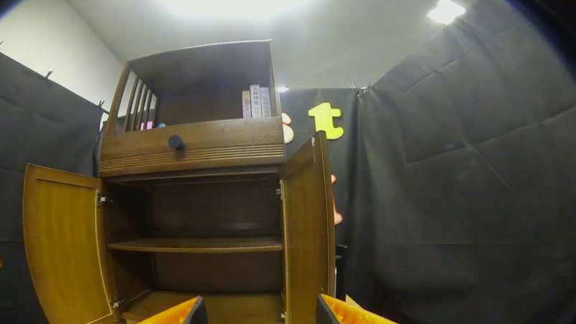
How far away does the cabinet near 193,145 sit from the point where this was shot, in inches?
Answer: Approx. 21.8 in
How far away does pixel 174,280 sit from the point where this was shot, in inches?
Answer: Approx. 28.1 in
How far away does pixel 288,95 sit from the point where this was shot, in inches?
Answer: Approx. 63.4 in
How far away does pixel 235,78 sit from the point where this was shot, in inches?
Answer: Approx. 36.7 in
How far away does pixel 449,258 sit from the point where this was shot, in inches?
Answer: Approx. 26.5 in
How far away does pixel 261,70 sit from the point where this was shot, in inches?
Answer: Approx. 35.6 in
